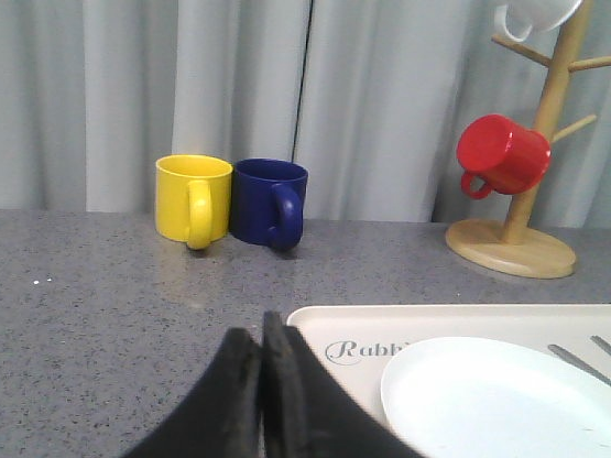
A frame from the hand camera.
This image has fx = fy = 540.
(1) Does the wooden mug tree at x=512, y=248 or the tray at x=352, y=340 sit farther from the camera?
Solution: wooden mug tree
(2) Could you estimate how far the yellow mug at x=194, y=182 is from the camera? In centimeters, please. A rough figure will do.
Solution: 58
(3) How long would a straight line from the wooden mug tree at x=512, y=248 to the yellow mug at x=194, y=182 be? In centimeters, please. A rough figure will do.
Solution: 39
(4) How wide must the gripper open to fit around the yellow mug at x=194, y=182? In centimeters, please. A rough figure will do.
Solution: 8
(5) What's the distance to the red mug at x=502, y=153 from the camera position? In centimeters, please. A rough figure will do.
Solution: 56
